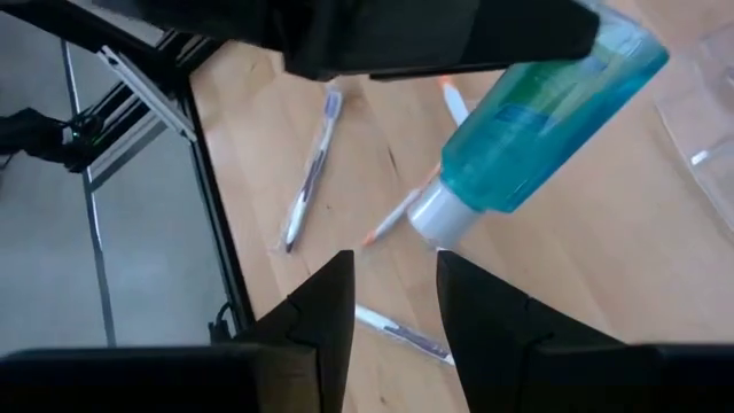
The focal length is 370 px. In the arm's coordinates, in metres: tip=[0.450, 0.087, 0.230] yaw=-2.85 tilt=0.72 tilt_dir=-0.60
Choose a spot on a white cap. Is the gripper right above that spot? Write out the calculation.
White cap: at (442, 216)
Where the gripper would land: (514, 270)
Error right in the image ≈ 0.006 m, after correcting for the viewing angle (in raw pixels, the point is left of the landing spot)
Error up in the image ≈ 0.017 m
Image right, in the arm's axes = (cos(yaw), sin(yaw)) = (cos(-2.85), sin(-2.85)) = (-0.958, -0.287)
Image up, in the arm's axes = (-sin(yaw), cos(yaw)) = (0.287, -0.958)
Move = error right × image right + error up × image up = 0.006 × (-0.958, -0.287) + 0.017 × (0.287, -0.958) = (-0.001, -0.018) m
New position = tip + move = (0.450, 0.087) + (-0.001, -0.018) = (0.449, 0.069) m
Distance to move = √((-0.001)² + (-0.018)²) = 0.018 m
Lined up (within 0.02 m)? 0.018 < 0.02, so yes
